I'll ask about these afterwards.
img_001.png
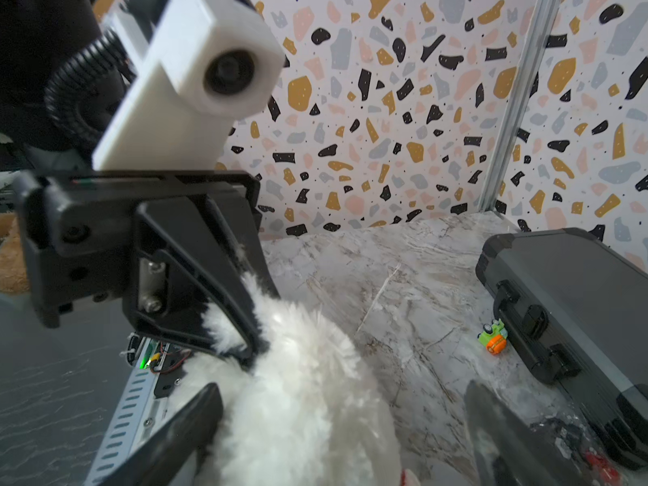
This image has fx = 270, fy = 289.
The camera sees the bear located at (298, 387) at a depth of 8.6 cm.
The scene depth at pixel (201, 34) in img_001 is 8.6 cm.
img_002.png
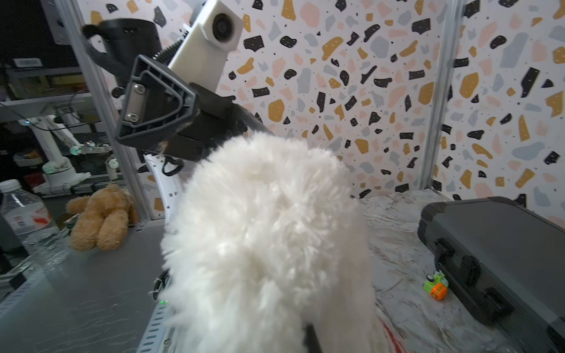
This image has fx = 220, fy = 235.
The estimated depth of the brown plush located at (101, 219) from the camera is 66.0 cm.
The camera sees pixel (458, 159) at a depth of 70.5 cm.
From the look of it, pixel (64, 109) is 77.0 cm from the camera.
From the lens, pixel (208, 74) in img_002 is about 23.3 cm away.
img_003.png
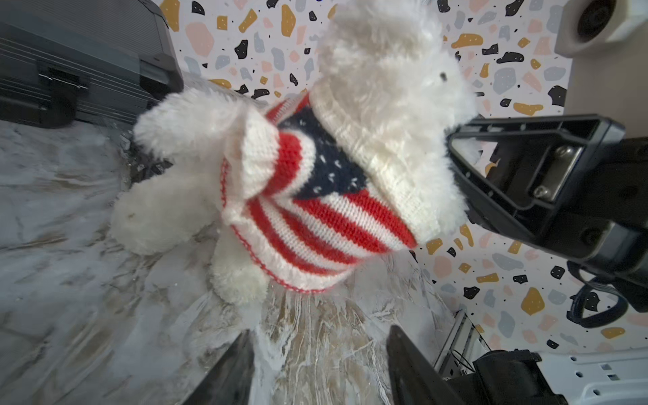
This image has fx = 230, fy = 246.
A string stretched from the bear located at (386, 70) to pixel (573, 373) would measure 43.1 cm.
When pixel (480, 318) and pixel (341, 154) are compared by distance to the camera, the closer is pixel (341, 154).
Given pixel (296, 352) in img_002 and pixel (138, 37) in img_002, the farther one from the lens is pixel (138, 37) in img_002.
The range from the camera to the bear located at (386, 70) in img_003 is 10.9 cm.
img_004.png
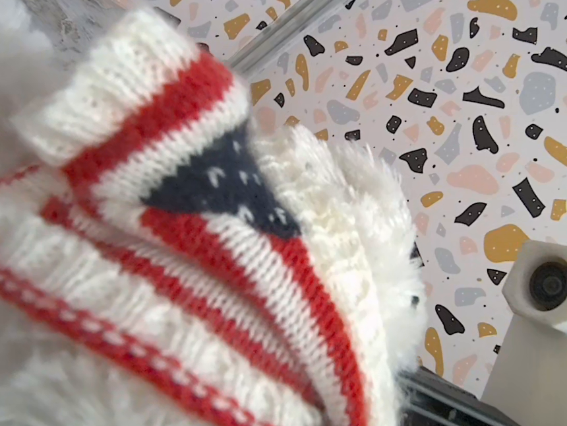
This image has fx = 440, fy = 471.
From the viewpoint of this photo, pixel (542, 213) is 62.1 cm away.
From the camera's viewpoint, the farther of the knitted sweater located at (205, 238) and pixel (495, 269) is pixel (495, 269).
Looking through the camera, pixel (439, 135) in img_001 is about 69.2 cm away.
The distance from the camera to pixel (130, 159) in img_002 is 70.7 cm.
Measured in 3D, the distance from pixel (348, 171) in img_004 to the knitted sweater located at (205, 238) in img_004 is 5.2 cm.
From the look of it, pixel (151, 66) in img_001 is 9.7 cm from the camera.
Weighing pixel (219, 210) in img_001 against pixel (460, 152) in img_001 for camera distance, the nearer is pixel (219, 210) in img_001.
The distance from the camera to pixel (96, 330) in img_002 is 43.1 cm.
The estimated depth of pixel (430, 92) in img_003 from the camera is 11.1 cm.
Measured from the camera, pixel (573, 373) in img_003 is 29.1 cm away.
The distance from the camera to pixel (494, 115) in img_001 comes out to 67.9 cm.
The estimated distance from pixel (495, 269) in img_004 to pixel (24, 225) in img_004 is 66.7 cm.
